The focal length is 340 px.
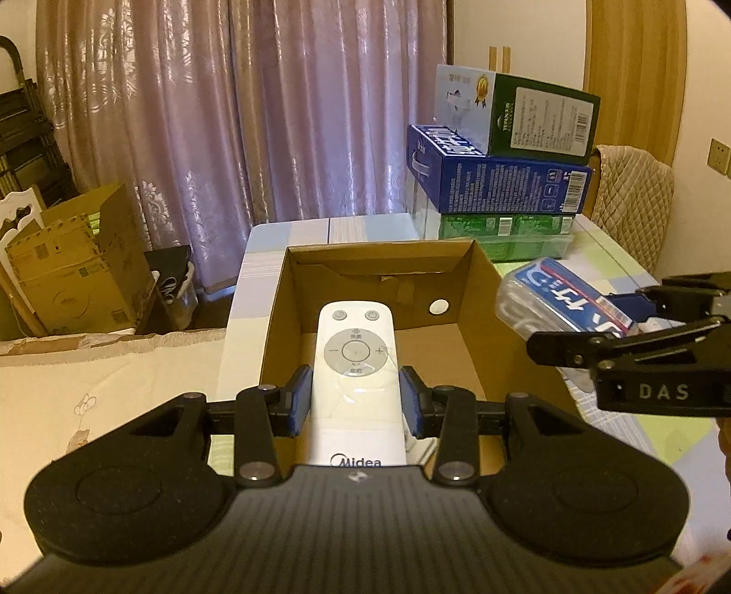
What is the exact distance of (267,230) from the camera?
66.5 cm

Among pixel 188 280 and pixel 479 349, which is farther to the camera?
pixel 188 280

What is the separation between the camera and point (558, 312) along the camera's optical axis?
6.32 inches

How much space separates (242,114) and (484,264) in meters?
1.23

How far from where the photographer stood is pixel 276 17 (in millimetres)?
971

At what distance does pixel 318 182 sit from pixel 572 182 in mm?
1206

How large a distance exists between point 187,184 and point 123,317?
29.43 inches

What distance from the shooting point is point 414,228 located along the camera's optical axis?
0.66 meters

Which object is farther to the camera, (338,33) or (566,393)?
(338,33)

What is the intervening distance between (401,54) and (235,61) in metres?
0.67

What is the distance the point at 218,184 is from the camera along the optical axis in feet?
4.58

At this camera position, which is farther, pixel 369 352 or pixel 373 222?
pixel 373 222

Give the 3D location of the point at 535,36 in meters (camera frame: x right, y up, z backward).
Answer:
(0.488, 0.700, -0.650)

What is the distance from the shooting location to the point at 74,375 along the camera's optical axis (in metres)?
0.68

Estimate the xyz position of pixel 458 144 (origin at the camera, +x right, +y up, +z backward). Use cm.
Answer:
(15.9, 23.1, -49.1)

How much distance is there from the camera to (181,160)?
1287mm

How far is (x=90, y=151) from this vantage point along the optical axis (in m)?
1.14
